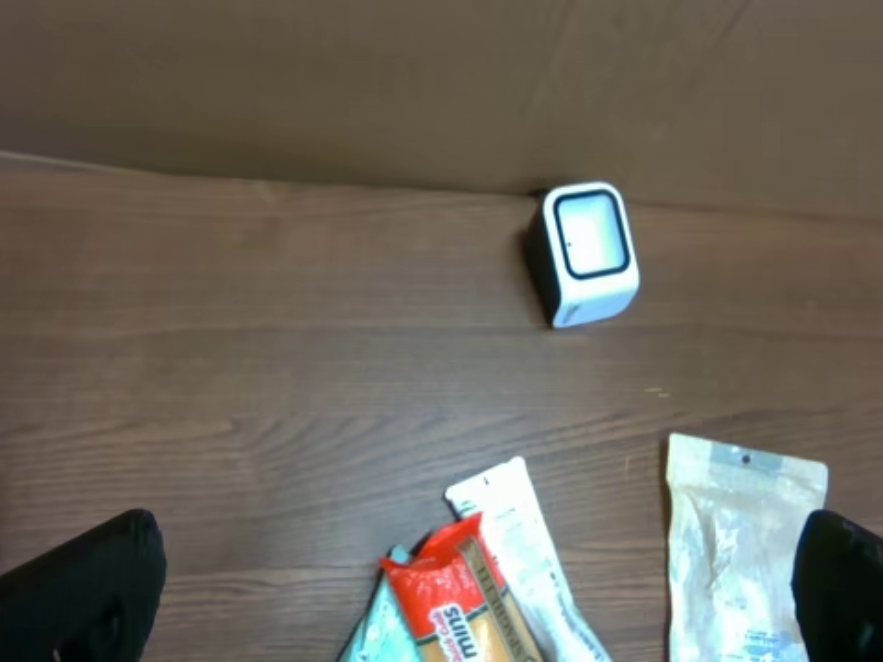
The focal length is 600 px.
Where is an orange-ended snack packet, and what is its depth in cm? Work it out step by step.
Pixel: (464, 622)
Edges: (411, 628), (506, 588)
Apparent size = √((506 - 411)² + (628 - 588)²) = 103 px
Real size ≈ 7.9 cm
Distance = focal length · real size / apparent size = 600 · 7.9 / 103 = 46.0 cm
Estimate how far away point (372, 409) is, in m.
0.548
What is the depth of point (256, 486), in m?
0.500
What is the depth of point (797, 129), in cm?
61.5
